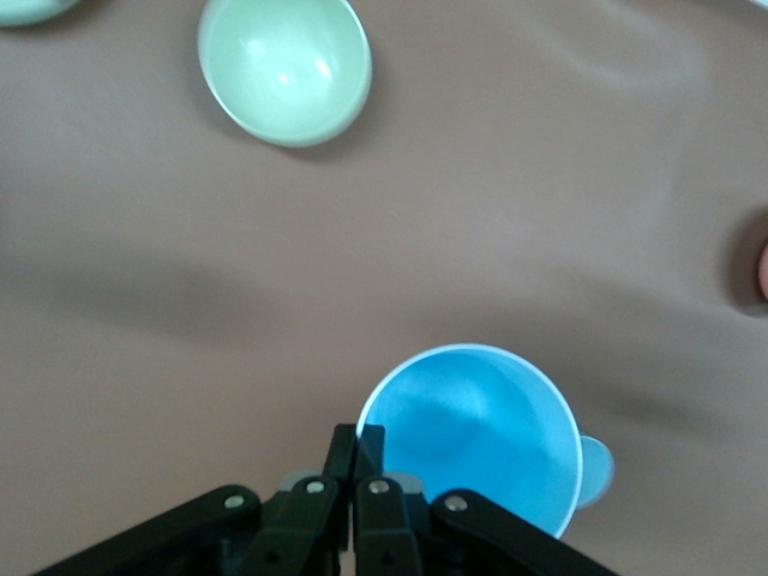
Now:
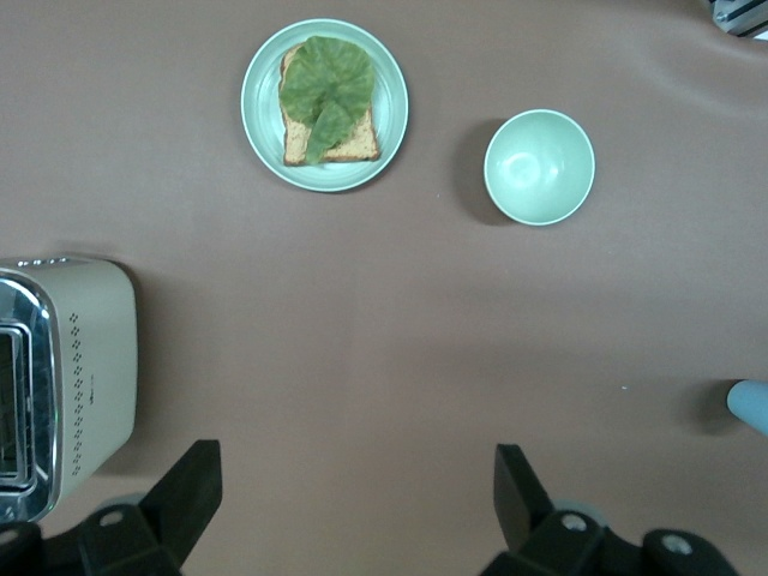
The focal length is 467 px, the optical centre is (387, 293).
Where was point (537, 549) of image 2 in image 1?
on the gripper
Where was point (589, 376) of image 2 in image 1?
hidden
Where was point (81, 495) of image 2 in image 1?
out of view
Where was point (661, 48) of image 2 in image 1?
out of view
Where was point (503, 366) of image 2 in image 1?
hidden
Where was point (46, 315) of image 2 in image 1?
out of view
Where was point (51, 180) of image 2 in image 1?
out of view
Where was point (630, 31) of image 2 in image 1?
out of view
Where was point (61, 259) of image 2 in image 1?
out of view
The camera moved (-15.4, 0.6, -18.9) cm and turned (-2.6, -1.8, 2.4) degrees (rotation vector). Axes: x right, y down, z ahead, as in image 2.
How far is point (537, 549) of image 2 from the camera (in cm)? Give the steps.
Match in image 1: it moves with the camera, so can't triangulate
Depth ~ 9.5 cm
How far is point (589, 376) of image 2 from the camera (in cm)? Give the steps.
Match in image 1: hidden, so can't triangulate
Depth ~ 64.9 cm
